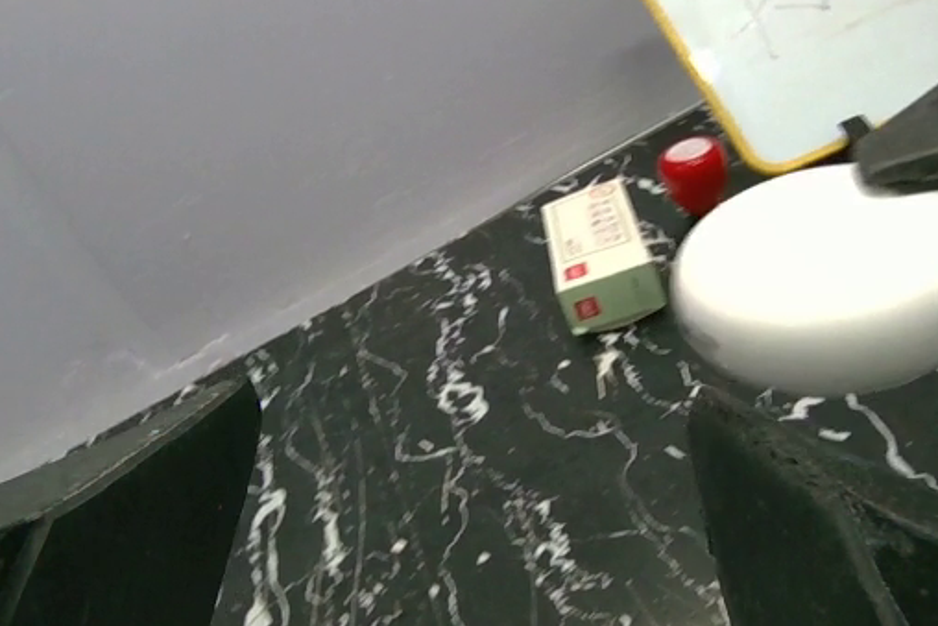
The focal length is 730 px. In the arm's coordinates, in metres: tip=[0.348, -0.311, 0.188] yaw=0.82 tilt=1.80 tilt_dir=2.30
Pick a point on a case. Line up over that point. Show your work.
Case: at (841, 276)
Going straight down, the gripper lands: below the picture
Gap right in the picture ≈ 0.068 m
Gap up in the picture ≈ -0.020 m, after correcting for the viewing angle (in raw pixels, the point is above the landing spot)
Picture right, in the arm's axes = (cos(yaw), sin(yaw)) = (cos(0.82), sin(0.82)) = (0.682, 0.731)
Picture up, in the arm's axes = (-sin(yaw), cos(yaw)) = (-0.731, 0.682)
Move = gap right × picture right + gap up × picture up = 0.068 × (0.682, 0.731) + (-0.020) × (-0.731, 0.682) = (0.061, 0.036) m
Goal = tip + move = (0.348, -0.311) + (0.061, 0.036) = (0.409, -0.275) m
Distance to move = √(0.061² + 0.036²) = 0.071 m
Lined up before the move (within 0.02 m)? 0.071 ≥ 0.02, so no
